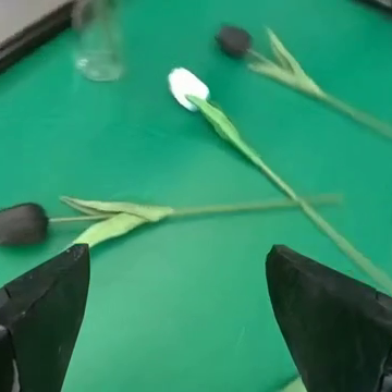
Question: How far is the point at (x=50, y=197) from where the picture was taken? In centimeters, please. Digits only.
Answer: 32.4

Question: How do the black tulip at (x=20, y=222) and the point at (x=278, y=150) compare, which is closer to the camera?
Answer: black tulip at (x=20, y=222)

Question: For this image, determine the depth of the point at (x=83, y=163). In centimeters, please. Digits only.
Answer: 35.2

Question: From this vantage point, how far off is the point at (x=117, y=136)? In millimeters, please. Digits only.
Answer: 379

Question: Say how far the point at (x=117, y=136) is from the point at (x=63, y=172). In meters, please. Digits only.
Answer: 0.072

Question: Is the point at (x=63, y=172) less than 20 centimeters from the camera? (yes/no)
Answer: no

